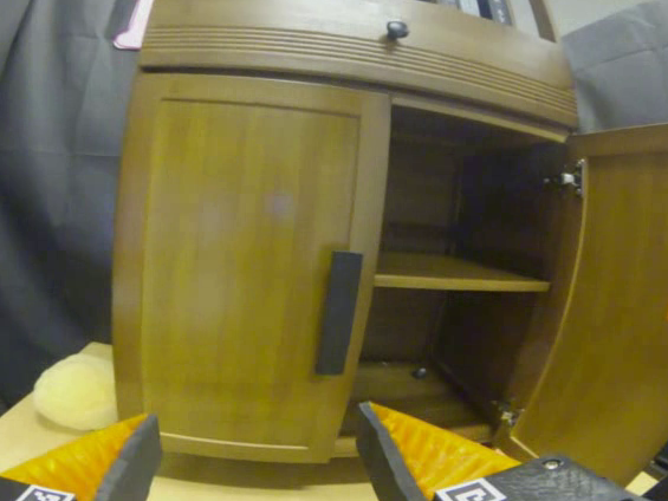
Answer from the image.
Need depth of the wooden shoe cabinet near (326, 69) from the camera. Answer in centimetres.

37.4

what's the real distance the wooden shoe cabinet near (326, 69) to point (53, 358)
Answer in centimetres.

102.7

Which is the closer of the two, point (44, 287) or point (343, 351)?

point (343, 351)

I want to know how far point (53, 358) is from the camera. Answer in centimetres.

78.4

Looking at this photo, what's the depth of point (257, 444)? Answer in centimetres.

43.6

